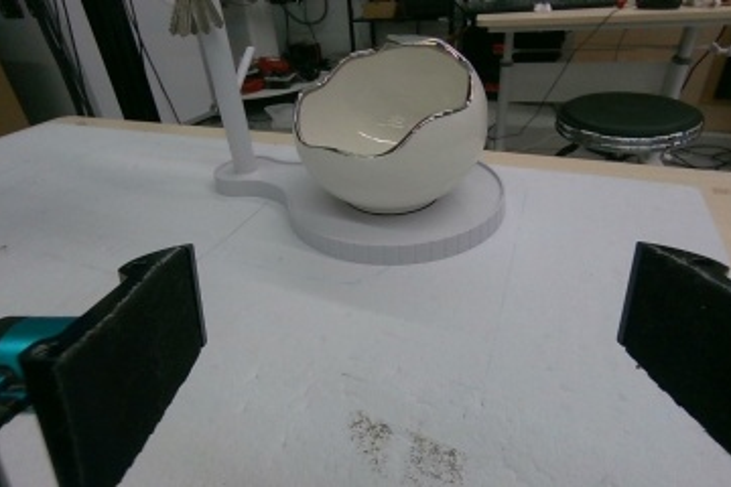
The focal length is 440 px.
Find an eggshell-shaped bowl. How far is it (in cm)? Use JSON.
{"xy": [390, 114], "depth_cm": 33.7}
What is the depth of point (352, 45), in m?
3.12
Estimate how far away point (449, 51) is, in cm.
29.2
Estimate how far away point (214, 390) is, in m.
0.21
